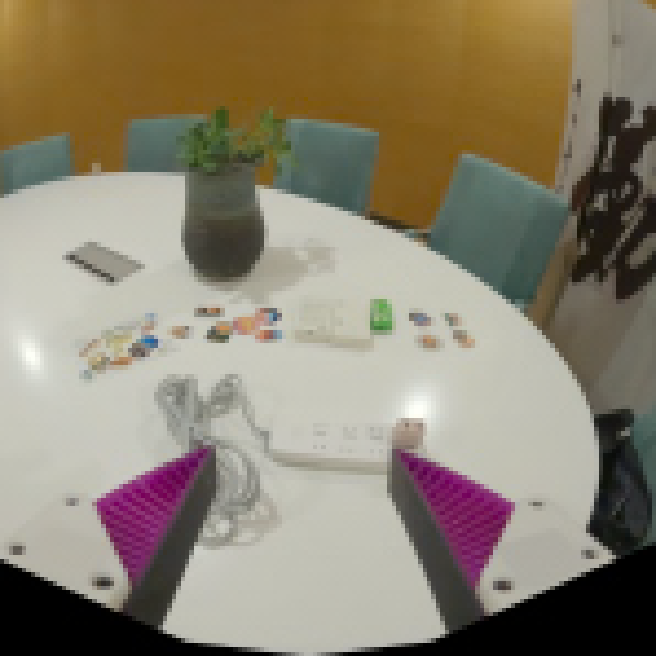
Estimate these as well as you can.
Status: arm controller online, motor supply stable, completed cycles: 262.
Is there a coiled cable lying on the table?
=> Yes, a coiled grey cable is lying on the table.
I'm trying to figure out if the point at 213,389 or the point at 534,363 is closer to the camera. Which?
=> the point at 213,389
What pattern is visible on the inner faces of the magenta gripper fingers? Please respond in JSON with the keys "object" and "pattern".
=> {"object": "magenta gripper fingers", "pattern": "parallel ridges"}
What's the distance from my viewpoint to the point at 565,358? Use millimetres.
=> 1471 mm
Which one is deeper in the image, the white power strip located at 336,442 or the green plant located at 217,143?
=> the green plant
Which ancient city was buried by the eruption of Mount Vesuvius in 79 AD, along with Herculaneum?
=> The city of Pompeii was buried along with Herculaneum by that eruption.
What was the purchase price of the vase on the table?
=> The photo does not show what the vase cost, so its price cannot be determined.
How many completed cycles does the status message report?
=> The status message reports 262 completed cycles.
